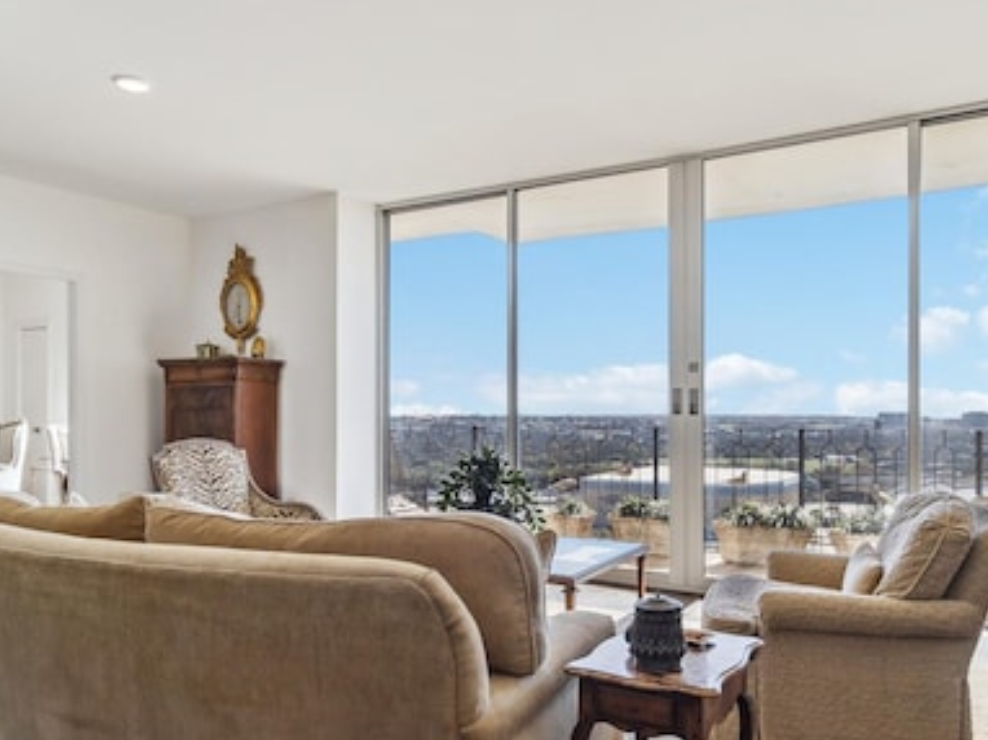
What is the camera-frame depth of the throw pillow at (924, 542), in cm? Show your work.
Edge pixels: (932, 498), (932, 600)
Physical span parallel to the image plane: about 29.4 cm
Span in the image = 600 - 498 = 102 px
Focal length: about 800 px
Distance = focal length * physical span / span in the image = 800 * 29.4 / 102 = 230.6 cm
